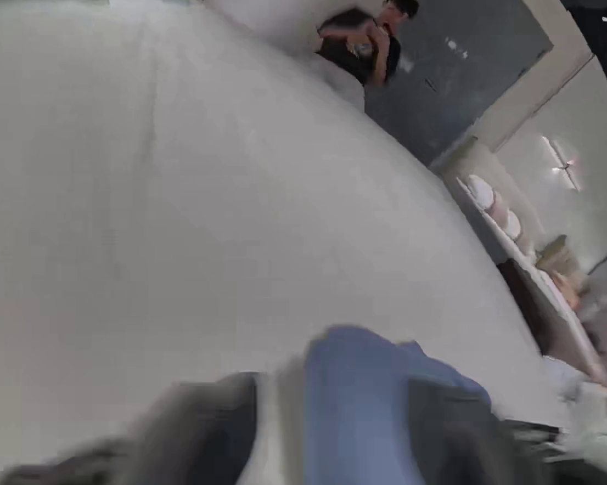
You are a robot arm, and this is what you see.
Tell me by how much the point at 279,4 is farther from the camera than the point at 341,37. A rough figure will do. about 2 feet
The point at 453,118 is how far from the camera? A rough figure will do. about 9 feet
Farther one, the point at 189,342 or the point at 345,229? the point at 345,229
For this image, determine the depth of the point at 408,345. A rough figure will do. about 1 foot
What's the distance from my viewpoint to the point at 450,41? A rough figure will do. about 7 feet
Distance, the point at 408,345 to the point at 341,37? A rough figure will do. about 6 feet
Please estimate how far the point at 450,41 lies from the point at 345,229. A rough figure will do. about 10 feet
